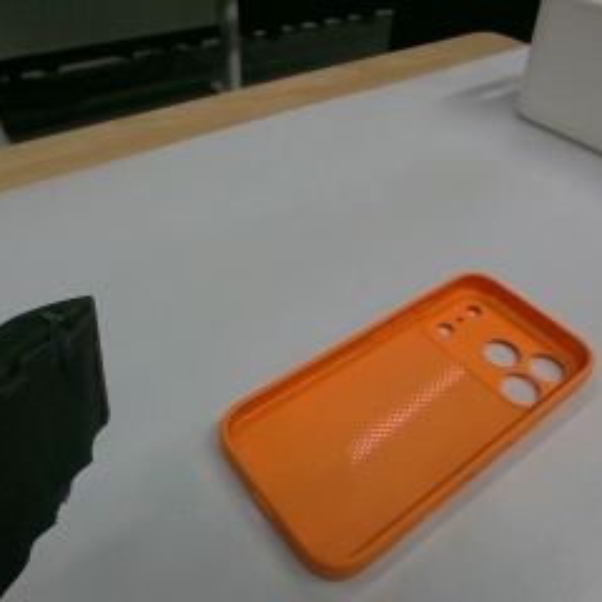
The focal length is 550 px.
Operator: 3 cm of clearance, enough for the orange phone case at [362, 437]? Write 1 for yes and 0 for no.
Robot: 0
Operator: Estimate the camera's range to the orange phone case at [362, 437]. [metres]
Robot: Approximately 0.211 m.
